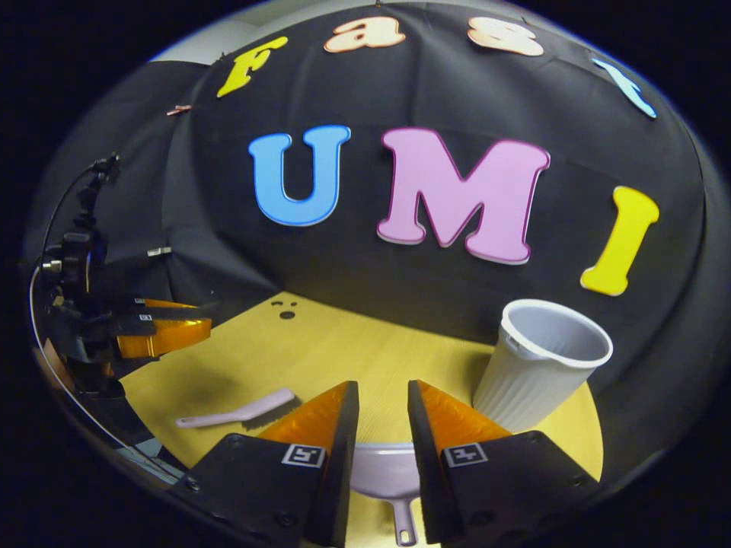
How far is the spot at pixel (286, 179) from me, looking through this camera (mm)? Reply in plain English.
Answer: Somewhere near 639 millimetres.
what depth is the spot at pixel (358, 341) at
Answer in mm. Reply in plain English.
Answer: Close to 669 millimetres.
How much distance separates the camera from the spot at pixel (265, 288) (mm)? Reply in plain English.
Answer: Roughly 931 millimetres from the viewpoint.
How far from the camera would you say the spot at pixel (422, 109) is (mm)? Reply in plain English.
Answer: The camera is 417 millimetres from the spot at pixel (422, 109).
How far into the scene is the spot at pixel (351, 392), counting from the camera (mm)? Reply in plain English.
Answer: Depth: 123 millimetres.
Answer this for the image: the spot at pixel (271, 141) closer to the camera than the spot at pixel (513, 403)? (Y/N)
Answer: N.
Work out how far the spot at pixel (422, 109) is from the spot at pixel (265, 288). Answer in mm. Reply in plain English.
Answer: Approximately 881 millimetres.
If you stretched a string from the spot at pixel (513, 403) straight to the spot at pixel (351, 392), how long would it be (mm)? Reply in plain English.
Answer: Around 388 millimetres, point to point.
